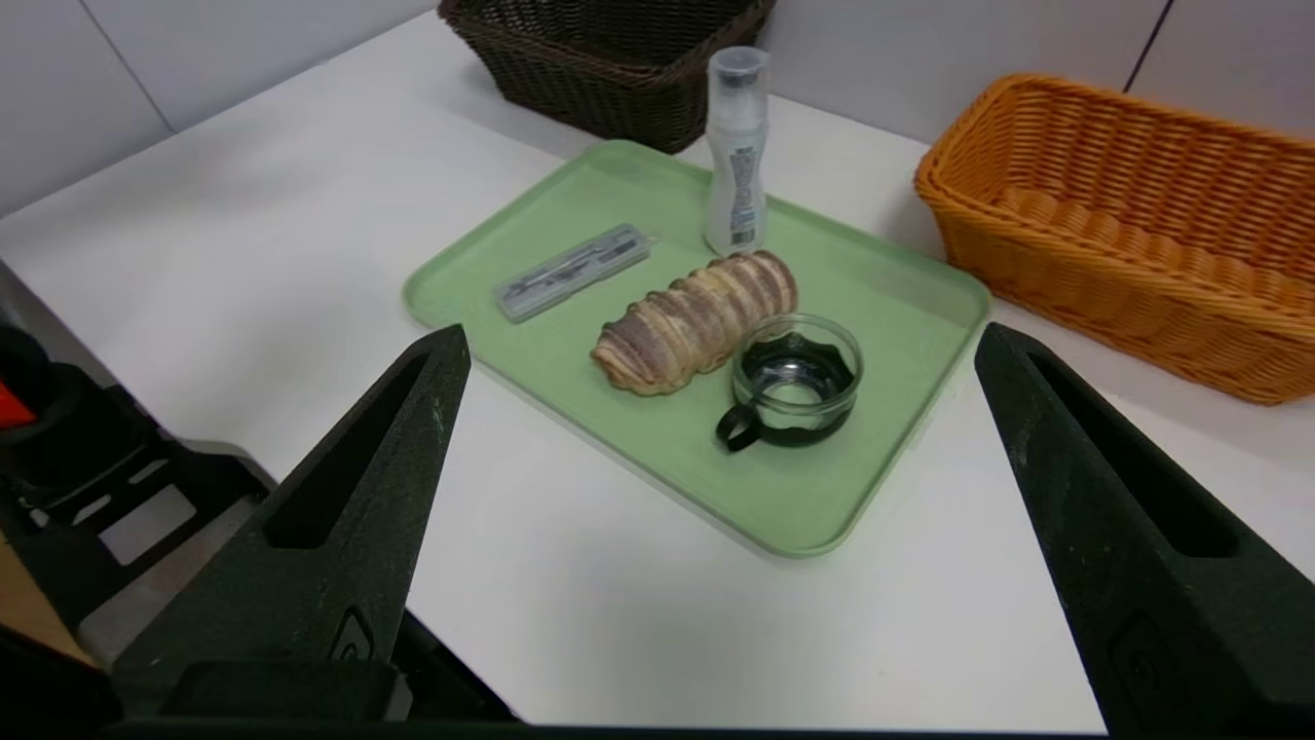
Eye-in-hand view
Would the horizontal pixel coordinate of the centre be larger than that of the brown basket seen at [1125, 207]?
no
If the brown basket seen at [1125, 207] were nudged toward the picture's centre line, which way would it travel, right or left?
left
